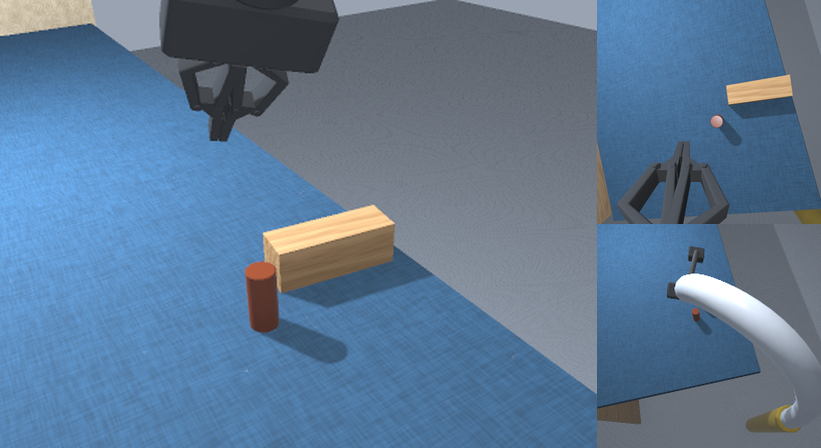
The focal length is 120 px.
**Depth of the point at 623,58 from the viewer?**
37.7 cm.

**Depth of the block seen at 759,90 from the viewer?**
27.9 cm.

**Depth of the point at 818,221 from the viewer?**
42.0 cm.

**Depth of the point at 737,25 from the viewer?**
33.0 cm.

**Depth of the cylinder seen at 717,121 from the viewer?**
27.7 cm.

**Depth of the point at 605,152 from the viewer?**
39.1 cm.

